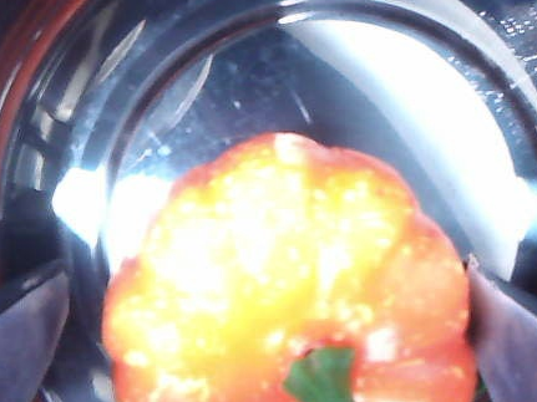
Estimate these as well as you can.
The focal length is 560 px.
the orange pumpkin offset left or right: Right: 3 millimetres
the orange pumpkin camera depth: 98 millimetres
